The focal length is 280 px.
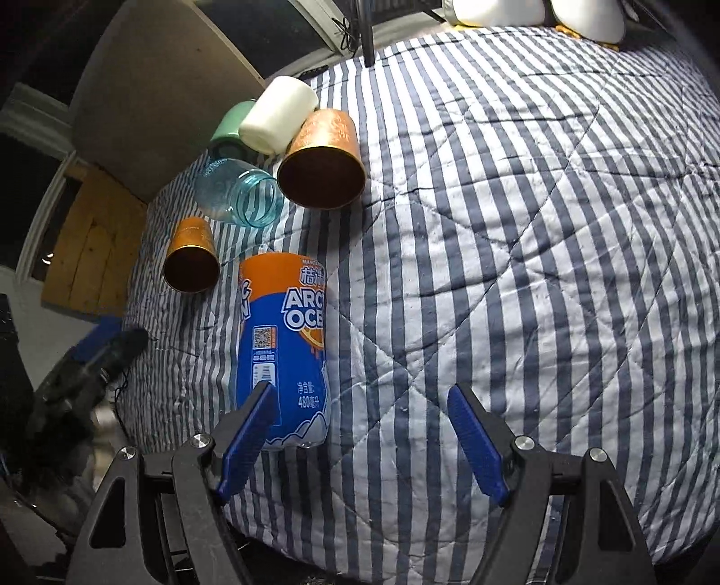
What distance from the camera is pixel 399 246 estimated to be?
0.24m

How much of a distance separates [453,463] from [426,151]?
0.29 metres

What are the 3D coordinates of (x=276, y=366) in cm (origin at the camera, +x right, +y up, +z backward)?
(-6.3, -4.2, -19.8)

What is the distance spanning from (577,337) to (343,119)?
307 millimetres

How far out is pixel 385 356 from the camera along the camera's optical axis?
22.7 cm

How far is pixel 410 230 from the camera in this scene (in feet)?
0.80

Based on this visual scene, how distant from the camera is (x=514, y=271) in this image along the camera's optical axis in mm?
194

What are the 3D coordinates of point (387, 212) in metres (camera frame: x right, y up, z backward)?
(0.026, 0.095, -0.258)

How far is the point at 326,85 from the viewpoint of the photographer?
0.38m

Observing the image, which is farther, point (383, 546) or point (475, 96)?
point (475, 96)

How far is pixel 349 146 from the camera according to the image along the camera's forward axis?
9.09 inches

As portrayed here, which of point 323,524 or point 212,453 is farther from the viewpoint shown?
point 323,524

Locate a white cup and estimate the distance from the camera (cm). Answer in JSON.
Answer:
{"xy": [277, 113], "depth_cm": 33.0}

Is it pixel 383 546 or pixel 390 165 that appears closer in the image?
pixel 383 546

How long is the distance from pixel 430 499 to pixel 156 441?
1.666ft

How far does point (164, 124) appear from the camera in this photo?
17.30 inches

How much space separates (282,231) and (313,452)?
25.6cm

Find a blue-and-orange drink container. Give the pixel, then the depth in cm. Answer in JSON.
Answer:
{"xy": [285, 342], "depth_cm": 20.6}

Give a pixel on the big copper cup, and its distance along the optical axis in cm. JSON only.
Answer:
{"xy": [322, 161], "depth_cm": 26.8}

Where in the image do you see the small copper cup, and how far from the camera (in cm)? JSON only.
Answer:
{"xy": [191, 256], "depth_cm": 37.6}

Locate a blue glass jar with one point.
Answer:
[239, 194]

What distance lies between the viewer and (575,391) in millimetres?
150

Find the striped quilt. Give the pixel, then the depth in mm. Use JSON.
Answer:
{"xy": [540, 225], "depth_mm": 188}
